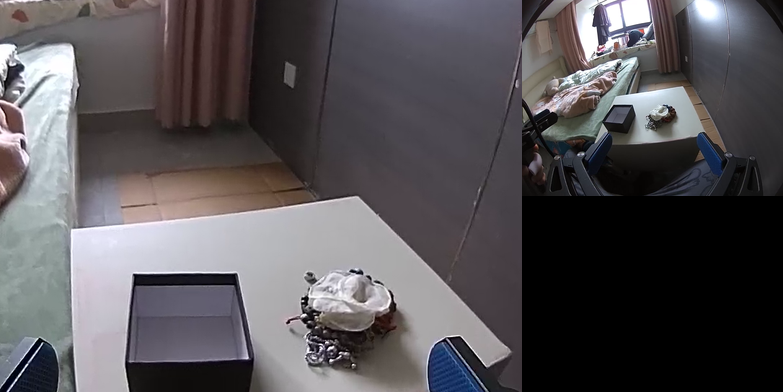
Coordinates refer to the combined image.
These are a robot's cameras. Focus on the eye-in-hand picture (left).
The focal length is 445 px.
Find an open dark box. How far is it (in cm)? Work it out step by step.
Location: (189, 338)
Opposite edges: (127, 340), (249, 340)
Apparent size = 249 - 127 = 122 px
True size ≈ 10.6 cm
Distance = focal length * true size / apparent size = 445 * 10.6 / 122 = 38.7 cm
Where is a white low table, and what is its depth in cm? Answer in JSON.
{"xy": [236, 243], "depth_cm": 58.1}
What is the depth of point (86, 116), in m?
1.949
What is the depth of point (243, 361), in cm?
34.0
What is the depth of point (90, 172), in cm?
167.1
